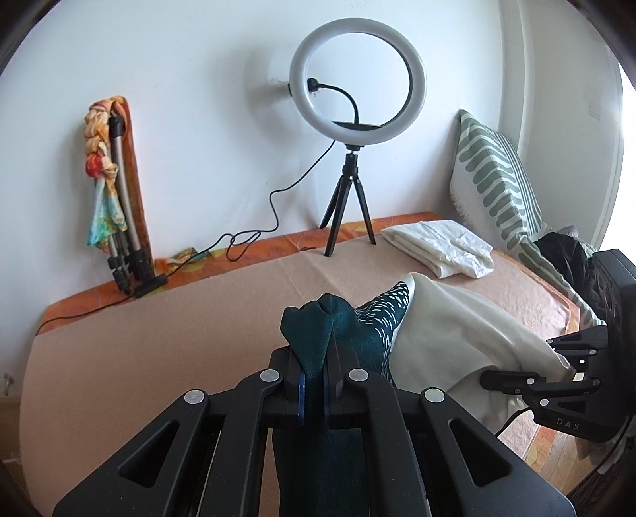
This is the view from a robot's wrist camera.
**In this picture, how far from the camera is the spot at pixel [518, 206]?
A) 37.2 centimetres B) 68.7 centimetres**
B) 68.7 centimetres

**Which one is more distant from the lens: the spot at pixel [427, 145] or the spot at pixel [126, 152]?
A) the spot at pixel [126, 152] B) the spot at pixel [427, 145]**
B) the spot at pixel [427, 145]

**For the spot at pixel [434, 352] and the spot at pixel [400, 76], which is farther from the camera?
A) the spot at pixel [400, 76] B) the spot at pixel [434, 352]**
A) the spot at pixel [400, 76]

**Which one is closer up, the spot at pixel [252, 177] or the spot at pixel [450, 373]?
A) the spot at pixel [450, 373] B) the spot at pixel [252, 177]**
A) the spot at pixel [450, 373]

